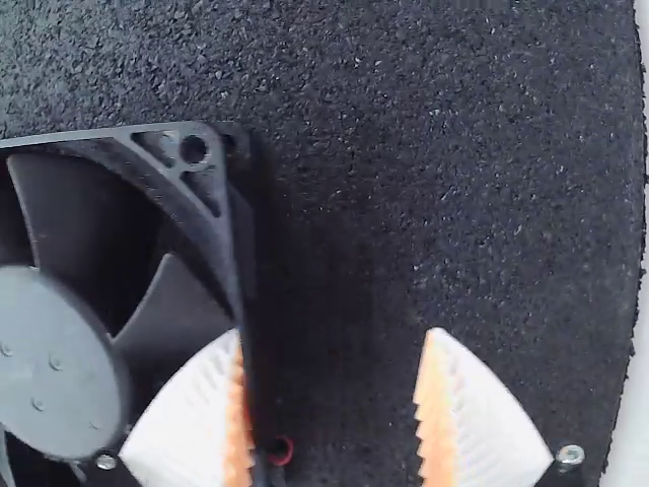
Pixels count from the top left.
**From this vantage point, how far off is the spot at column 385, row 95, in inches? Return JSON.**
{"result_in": 4.5}

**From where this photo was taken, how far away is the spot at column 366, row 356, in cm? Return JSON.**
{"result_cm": 13.0}

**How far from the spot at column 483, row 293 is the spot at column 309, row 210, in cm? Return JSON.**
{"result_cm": 4.4}

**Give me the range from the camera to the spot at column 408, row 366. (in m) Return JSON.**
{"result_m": 0.130}

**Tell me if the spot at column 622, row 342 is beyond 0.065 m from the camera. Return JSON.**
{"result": true}

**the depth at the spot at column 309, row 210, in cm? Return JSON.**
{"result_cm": 12.2}

